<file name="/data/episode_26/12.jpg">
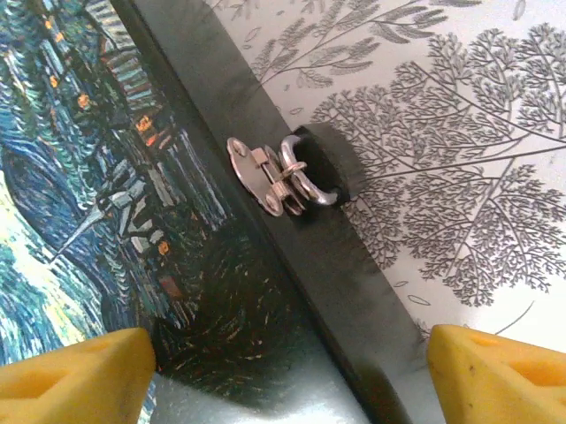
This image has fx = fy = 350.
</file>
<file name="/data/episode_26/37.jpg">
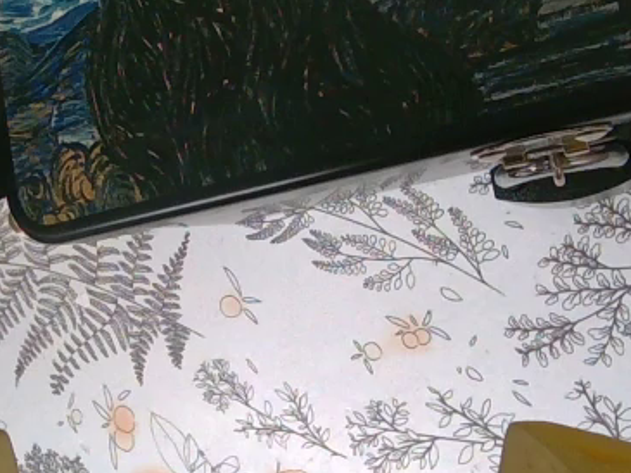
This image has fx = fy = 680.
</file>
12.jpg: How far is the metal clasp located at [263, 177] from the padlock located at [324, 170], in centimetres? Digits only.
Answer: 3.1
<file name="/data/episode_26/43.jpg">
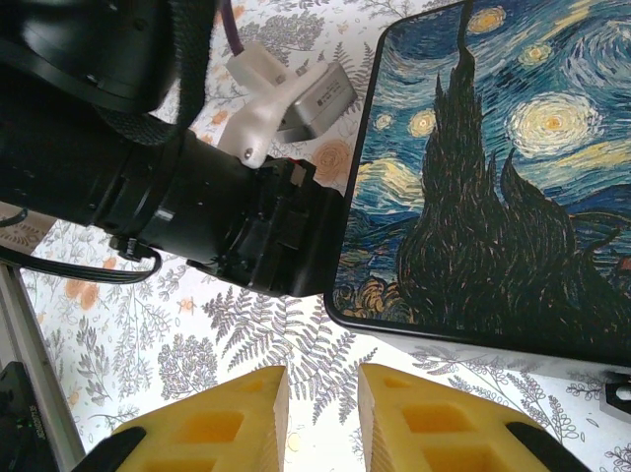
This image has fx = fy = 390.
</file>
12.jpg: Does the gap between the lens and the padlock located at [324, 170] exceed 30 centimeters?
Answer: No.
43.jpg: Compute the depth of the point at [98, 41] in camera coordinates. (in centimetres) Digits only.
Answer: 10.6
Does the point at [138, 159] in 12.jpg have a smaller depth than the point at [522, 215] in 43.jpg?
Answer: Yes.
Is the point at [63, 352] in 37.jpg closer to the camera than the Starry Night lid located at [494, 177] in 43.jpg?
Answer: No.
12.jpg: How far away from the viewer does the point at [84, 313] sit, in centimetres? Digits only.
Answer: 10.0
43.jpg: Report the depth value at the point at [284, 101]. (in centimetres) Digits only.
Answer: 19.0
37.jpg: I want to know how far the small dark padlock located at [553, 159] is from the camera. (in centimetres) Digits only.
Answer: 13.4
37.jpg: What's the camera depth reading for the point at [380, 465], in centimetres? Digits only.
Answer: 21.6
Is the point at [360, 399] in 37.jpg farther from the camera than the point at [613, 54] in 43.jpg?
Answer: Yes.
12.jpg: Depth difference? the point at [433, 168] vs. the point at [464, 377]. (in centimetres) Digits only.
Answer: 6.4
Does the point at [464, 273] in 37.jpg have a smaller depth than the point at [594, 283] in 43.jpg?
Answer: No.
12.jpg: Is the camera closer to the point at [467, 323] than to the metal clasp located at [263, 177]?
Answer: No.
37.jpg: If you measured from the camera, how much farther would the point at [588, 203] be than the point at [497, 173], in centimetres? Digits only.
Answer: 3.8
